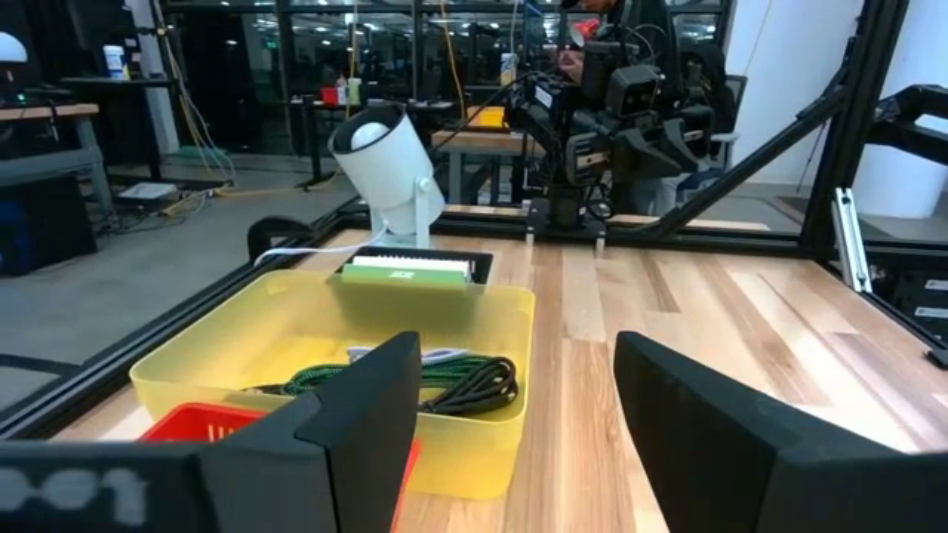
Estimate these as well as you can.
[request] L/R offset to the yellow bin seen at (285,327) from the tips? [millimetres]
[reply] Left: 198 millimetres.
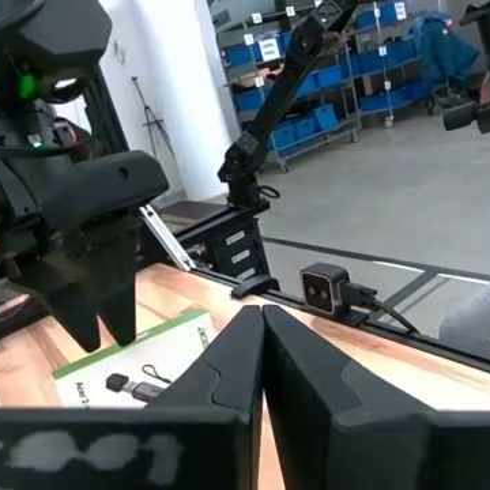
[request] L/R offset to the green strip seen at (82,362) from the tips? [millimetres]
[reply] Left: 111 millimetres.
